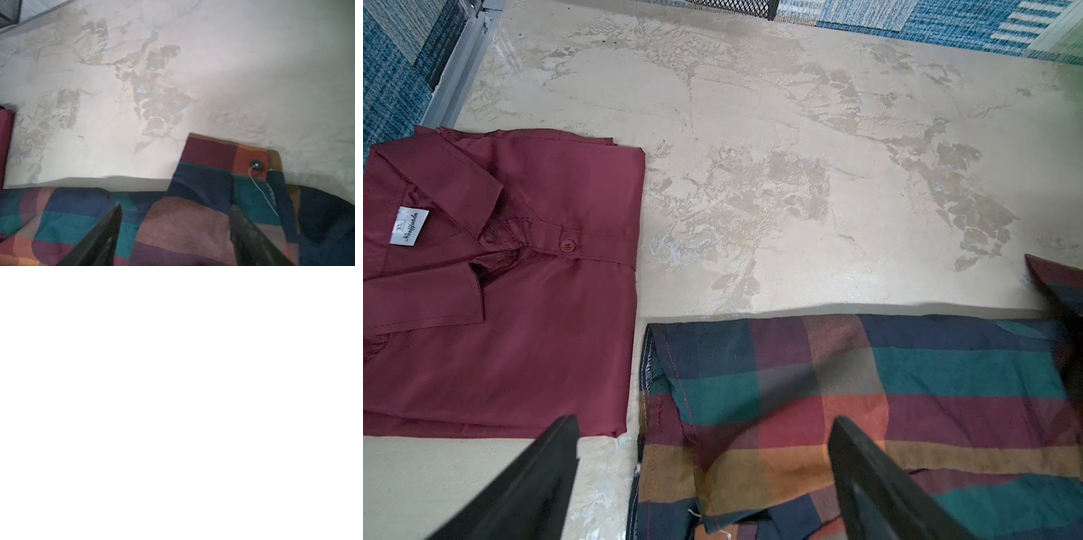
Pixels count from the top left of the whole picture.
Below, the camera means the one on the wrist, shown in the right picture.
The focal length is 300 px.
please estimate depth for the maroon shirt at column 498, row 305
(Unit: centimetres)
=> 24.0 centimetres
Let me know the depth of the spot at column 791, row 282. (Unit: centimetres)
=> 31.2 centimetres
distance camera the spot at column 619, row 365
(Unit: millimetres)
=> 245 millimetres
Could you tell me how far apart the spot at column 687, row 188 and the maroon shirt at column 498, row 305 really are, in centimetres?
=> 20.4 centimetres
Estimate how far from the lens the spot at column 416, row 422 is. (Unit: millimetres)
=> 218 millimetres
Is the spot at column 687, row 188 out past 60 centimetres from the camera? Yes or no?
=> no
